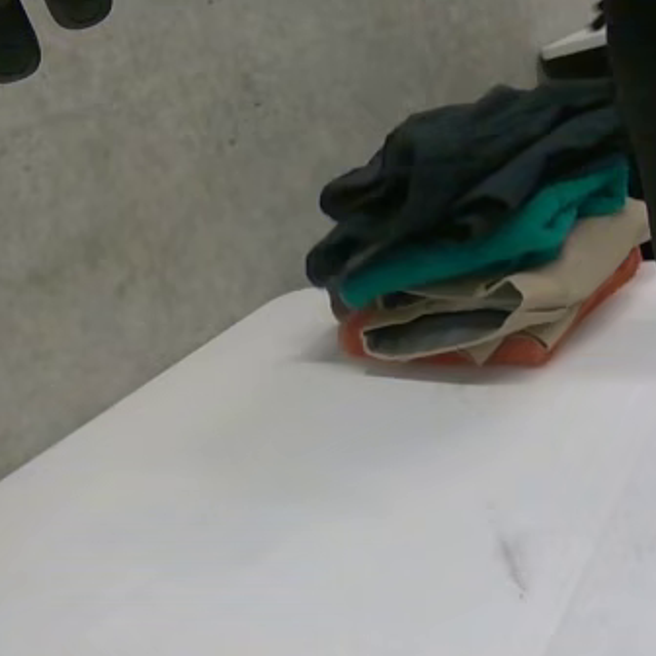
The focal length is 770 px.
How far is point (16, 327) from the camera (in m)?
0.736
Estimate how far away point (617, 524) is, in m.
0.392
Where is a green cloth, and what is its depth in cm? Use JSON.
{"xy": [532, 237], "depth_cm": 55.8}
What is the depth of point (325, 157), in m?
1.110
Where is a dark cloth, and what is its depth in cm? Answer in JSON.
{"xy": [459, 168], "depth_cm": 58.2}
